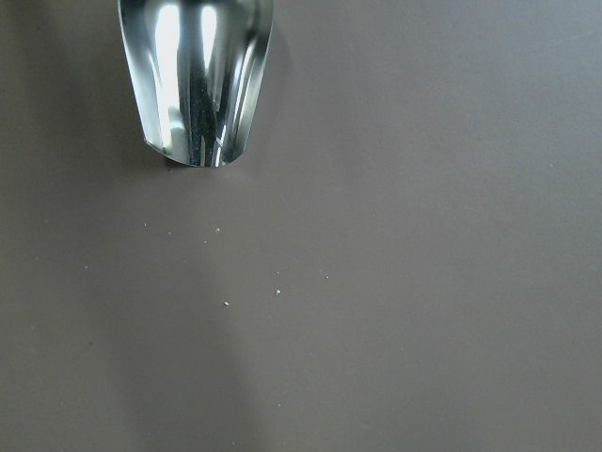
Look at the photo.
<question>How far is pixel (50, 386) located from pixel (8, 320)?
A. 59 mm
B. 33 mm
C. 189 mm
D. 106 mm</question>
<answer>A</answer>
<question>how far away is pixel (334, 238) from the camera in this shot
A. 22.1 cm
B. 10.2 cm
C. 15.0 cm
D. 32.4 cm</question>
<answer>D</answer>
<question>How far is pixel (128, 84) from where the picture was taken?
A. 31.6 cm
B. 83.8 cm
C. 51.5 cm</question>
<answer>A</answer>
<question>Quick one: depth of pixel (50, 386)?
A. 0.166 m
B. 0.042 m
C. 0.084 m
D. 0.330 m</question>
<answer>D</answer>
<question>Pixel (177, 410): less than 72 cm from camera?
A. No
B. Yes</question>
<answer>B</answer>
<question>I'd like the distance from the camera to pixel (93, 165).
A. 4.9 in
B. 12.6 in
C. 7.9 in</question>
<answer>B</answer>
